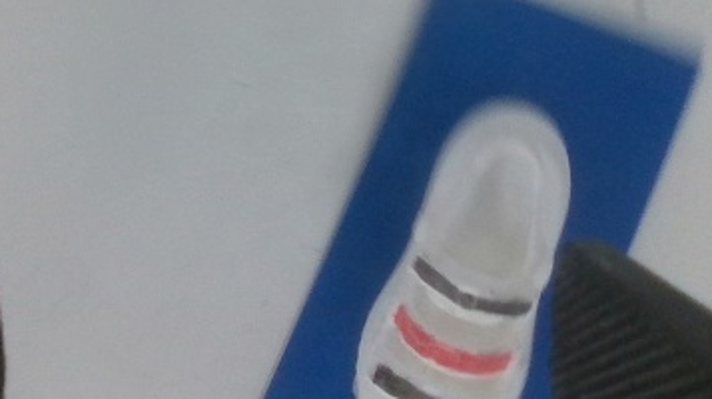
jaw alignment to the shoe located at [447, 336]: 70 mm right, then 138 mm down
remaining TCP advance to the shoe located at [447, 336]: 173 mm
